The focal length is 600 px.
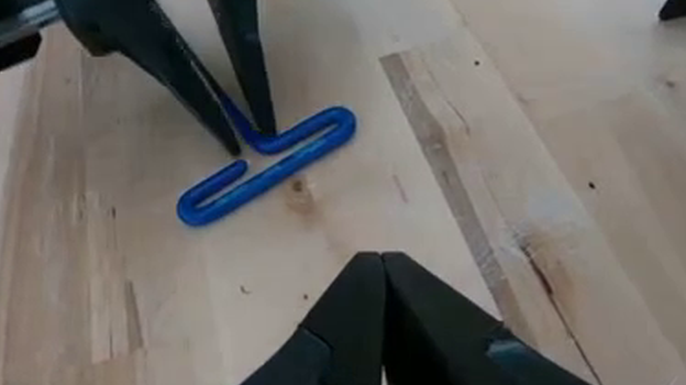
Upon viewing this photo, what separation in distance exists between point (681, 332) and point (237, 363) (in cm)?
14.0

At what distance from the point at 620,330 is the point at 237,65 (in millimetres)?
165

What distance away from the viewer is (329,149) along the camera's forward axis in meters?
0.237

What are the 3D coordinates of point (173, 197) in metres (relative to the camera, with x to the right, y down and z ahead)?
(-0.068, 0.002, 0.234)

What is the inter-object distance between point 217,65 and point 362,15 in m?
0.073

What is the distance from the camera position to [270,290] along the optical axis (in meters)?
0.208

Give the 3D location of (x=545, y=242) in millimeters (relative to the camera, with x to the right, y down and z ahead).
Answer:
(69, 17, 206)

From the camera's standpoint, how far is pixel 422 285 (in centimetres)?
8.8

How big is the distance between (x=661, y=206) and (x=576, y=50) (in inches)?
3.11

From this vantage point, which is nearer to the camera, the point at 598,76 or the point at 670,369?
the point at 670,369

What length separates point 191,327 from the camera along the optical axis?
20.3cm

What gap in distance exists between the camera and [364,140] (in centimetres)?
23.8

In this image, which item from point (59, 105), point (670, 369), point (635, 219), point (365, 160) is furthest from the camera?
point (59, 105)

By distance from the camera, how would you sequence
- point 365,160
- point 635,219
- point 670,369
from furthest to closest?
point 365,160 → point 635,219 → point 670,369

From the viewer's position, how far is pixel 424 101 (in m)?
0.246

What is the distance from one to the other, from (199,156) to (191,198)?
2.2 centimetres

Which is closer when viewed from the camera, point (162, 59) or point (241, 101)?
point (162, 59)

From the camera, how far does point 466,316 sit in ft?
0.253

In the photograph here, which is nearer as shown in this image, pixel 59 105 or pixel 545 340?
pixel 545 340

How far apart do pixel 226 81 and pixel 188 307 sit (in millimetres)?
108

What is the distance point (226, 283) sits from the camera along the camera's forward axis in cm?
21.1

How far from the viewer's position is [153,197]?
0.235 m

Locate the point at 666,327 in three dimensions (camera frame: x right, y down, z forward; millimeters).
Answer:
(100, 42, 187)
